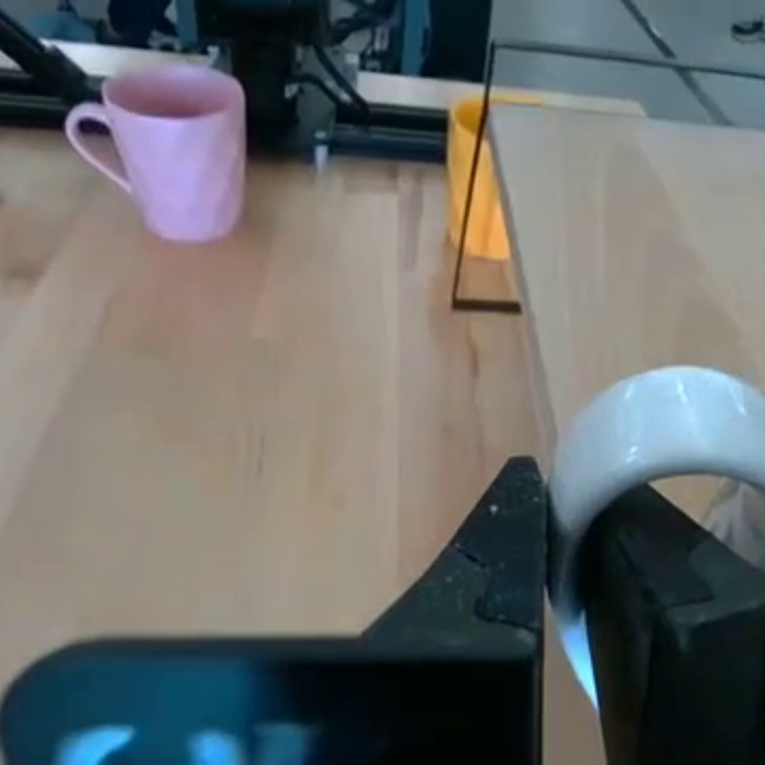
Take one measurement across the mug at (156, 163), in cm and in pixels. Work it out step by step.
Real size ≈ 11.1 cm
Opposite edges: (156, 69), (156, 232)
Apparent size = 232 - 69 = 163 px
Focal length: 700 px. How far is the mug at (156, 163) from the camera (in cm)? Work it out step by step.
Distance = focal length × real size / apparent size = 700 × 11.1 / 163 = 47.7 cm
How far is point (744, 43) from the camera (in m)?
3.466
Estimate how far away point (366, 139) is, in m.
0.616
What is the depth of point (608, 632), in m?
0.068
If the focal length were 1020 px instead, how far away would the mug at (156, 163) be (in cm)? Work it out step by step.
Distance = focal length × real size / apparent size = 1020 × 11.1 / 163 = 69.5 cm
